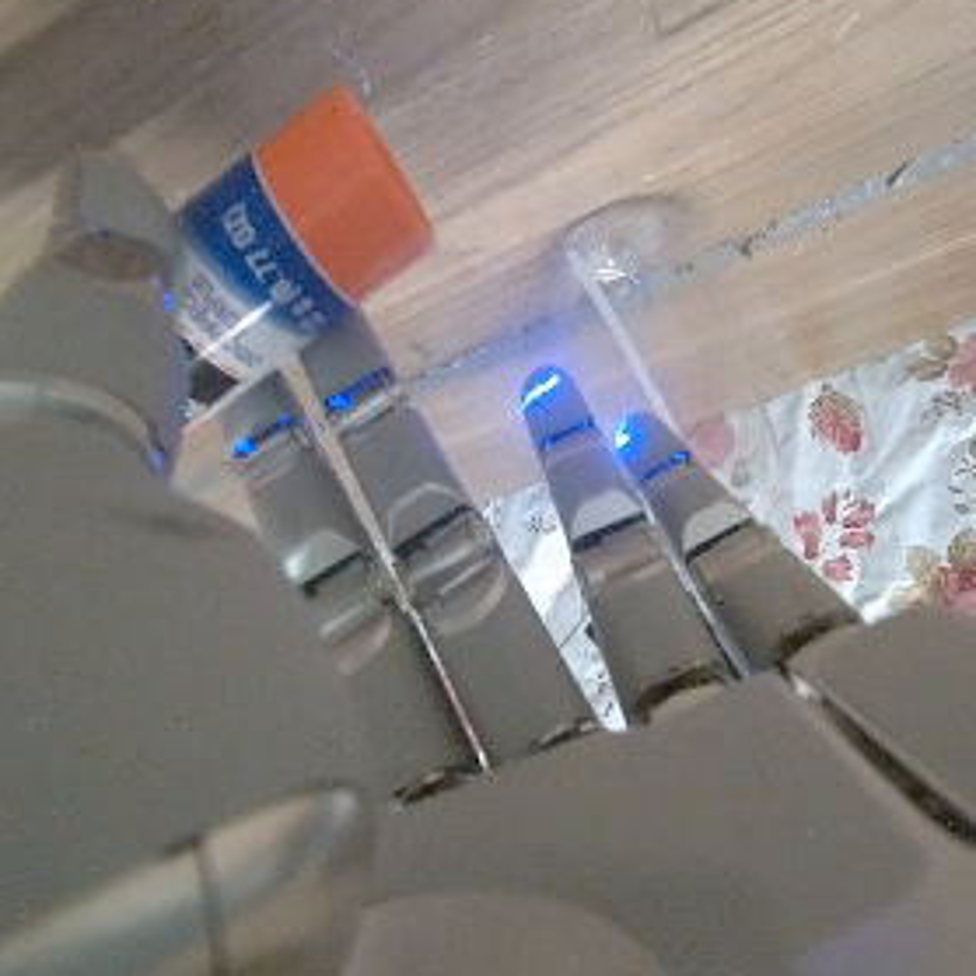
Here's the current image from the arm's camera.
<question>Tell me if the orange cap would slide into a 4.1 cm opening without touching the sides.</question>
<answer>yes</answer>
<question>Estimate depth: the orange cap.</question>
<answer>It's about 11.9 cm away.</answer>
